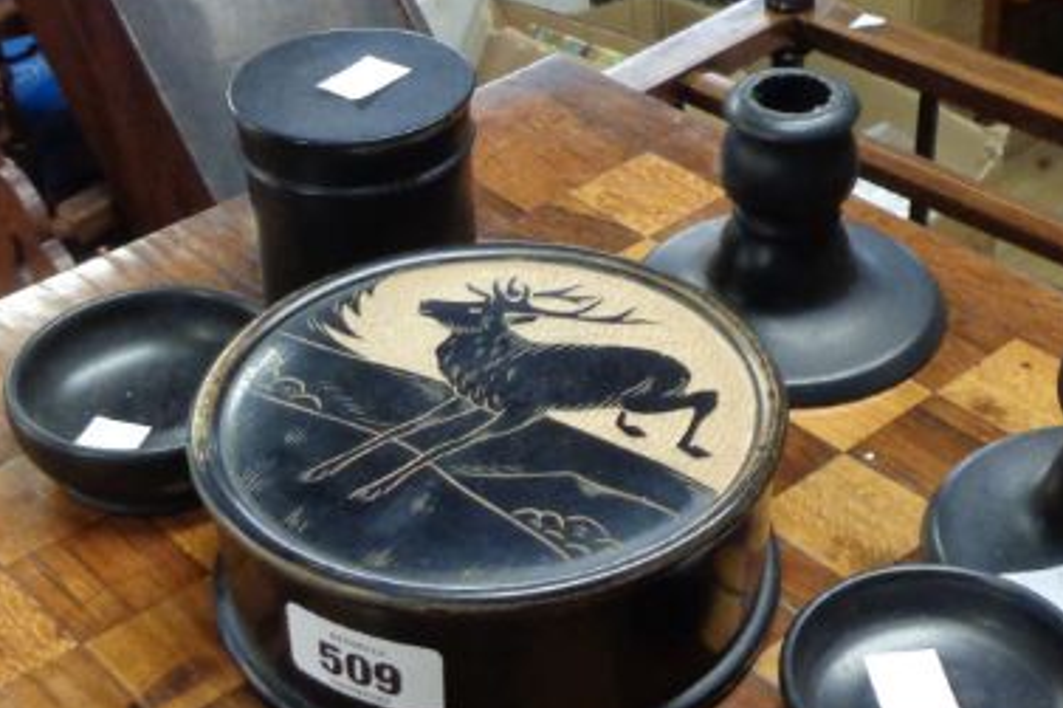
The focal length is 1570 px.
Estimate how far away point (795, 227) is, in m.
0.455
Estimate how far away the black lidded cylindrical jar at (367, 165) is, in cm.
44.3
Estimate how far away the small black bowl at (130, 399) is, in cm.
44.1
